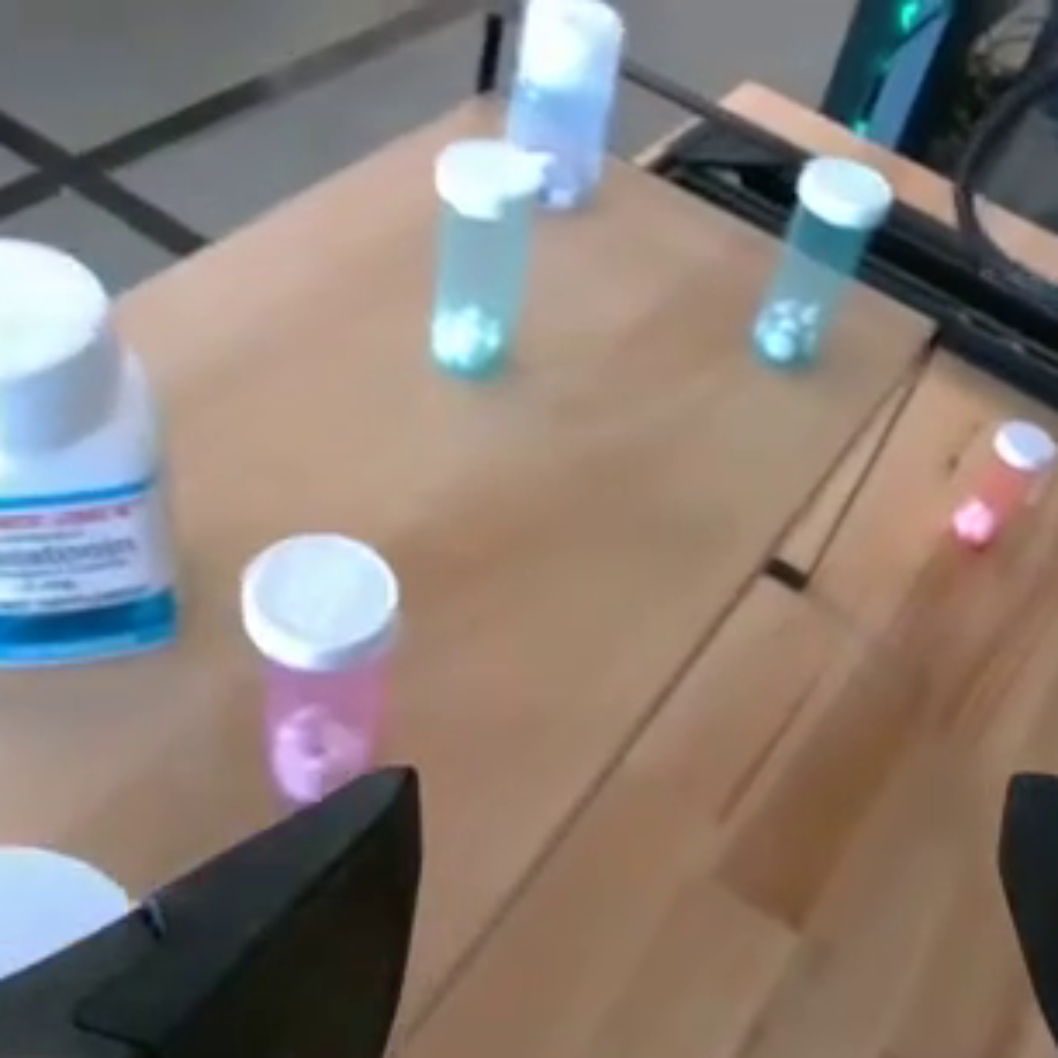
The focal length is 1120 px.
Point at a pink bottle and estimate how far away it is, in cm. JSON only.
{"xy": [323, 599], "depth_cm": 19.8}
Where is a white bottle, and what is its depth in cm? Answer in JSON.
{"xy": [8, 444], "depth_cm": 19.6}
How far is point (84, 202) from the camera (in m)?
1.844
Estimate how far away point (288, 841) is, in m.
0.086
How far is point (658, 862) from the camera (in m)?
0.413
